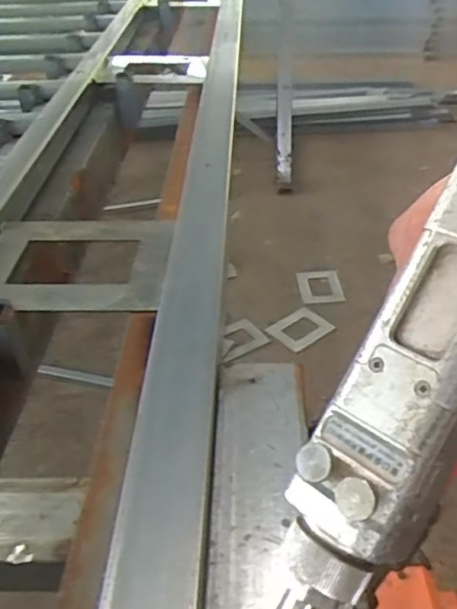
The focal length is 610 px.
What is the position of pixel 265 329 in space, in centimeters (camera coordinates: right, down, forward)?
(9.2, 6.2, 153.0)

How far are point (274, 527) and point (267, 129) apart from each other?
2.273 metres

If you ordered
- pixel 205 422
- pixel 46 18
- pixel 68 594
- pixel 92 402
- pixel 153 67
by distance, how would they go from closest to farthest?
pixel 68 594
pixel 205 422
pixel 153 67
pixel 46 18
pixel 92 402

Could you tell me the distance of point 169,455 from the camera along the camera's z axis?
302mm

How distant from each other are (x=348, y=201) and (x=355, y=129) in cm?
39.6

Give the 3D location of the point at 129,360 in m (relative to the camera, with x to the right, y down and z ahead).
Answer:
(-0.063, 0.035, 0.386)

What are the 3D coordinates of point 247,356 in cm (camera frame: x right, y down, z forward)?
(4.6, 12.4, 146.5)

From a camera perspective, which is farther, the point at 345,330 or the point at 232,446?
the point at 345,330

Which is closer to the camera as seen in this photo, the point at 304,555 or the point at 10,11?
the point at 304,555

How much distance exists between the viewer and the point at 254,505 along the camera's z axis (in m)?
0.293

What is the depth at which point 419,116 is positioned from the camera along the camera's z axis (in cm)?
229.8

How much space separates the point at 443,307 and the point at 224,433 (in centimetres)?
17.5

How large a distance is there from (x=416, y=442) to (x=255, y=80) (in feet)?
7.994

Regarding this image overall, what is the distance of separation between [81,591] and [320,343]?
123.2cm

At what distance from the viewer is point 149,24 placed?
1.145 m

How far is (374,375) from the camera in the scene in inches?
6.97

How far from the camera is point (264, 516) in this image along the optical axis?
0.942 feet

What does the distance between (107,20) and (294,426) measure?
1020 millimetres

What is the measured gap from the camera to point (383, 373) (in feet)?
0.576

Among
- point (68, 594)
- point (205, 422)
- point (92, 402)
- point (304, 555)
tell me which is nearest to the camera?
point (304, 555)

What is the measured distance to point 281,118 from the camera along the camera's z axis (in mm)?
1947

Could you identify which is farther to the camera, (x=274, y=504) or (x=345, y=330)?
(x=345, y=330)

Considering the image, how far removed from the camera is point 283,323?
1544mm
